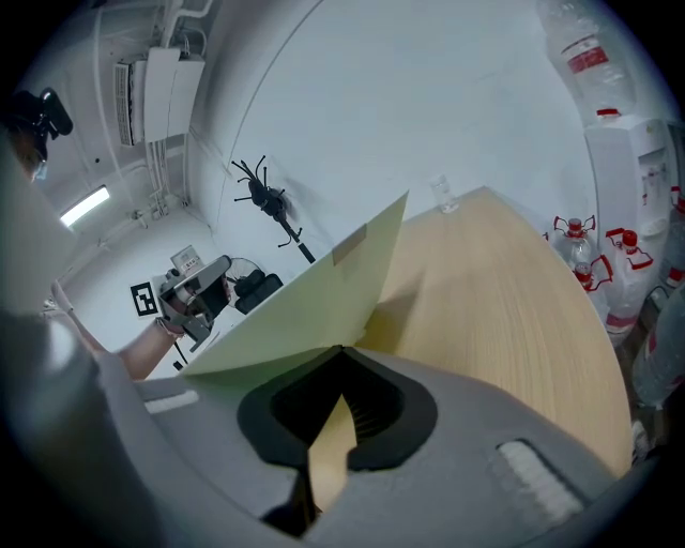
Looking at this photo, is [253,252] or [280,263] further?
[253,252]

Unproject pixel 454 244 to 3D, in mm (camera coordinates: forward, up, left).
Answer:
(365, 59, -288)

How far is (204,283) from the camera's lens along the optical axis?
22.0 cm

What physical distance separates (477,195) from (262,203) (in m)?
1.160

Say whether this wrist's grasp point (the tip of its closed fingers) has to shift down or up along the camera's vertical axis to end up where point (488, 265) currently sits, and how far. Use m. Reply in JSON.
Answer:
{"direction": "up", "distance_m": 0.056}

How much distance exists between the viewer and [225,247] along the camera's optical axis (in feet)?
8.380

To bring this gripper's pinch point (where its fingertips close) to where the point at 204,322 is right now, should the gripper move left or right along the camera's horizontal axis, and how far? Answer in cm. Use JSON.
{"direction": "left", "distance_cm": 23.7}

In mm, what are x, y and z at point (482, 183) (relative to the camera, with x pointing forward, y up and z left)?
(525, 366, -610)

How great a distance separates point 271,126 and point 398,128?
34.02 inches

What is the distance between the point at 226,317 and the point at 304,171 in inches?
111.67

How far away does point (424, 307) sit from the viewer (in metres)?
0.268

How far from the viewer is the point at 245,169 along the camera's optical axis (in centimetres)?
93.6

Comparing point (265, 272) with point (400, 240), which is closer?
point (400, 240)

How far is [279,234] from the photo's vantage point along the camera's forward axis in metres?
1.482

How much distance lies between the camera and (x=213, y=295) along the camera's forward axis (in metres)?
0.256

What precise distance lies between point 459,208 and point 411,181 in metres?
0.280

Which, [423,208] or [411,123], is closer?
[411,123]

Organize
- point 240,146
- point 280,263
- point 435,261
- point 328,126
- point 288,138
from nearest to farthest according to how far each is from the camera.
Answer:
point 435,261, point 328,126, point 288,138, point 240,146, point 280,263

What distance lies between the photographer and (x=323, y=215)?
1.096m

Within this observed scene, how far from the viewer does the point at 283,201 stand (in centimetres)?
122.0

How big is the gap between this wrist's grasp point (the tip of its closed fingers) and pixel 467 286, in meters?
0.263

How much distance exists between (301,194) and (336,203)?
300 millimetres

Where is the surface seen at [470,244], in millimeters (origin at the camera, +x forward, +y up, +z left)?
(322, 54, -303)

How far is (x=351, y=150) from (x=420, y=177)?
377mm

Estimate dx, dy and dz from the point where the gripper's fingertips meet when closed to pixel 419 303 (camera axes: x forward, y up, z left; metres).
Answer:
(0.178, -0.015, -0.152)

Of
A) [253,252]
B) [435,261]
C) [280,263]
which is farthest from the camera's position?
[253,252]

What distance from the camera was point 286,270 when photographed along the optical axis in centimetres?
181.4
